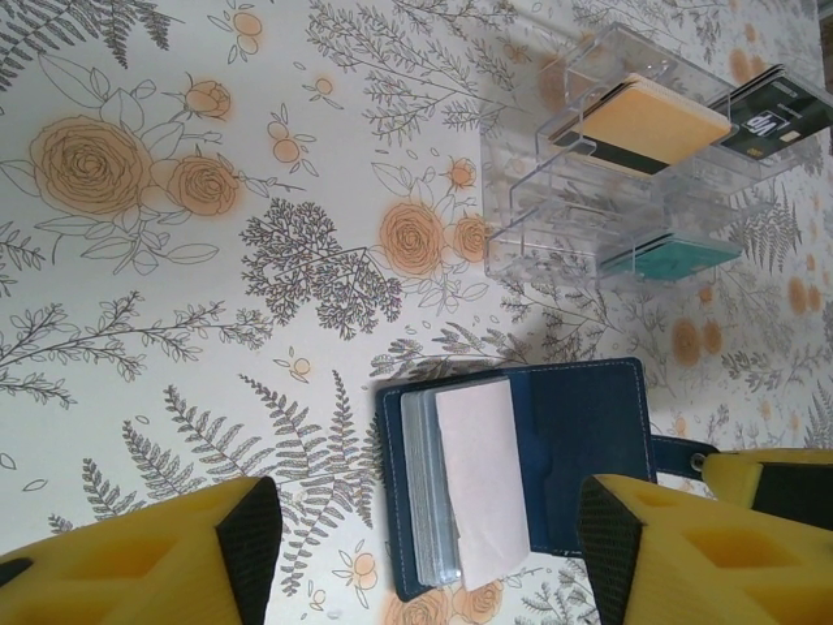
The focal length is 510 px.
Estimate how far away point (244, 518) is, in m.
0.078
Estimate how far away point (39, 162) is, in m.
0.188
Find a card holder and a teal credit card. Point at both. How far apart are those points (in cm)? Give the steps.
Card holder: pixel (577, 430), depth ≈ 27.6 cm
Teal credit card: pixel (674, 259), depth ≈ 34.7 cm
Gap in the image plane ≈ 13.5 cm
Depth gap = 34.7 − 27.6 = 7.1 cm
Straight-line distance = √(gap in the image plane² + depth gap²) = √(13.5² + 7.1²) = 15.3 cm
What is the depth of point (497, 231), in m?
0.307
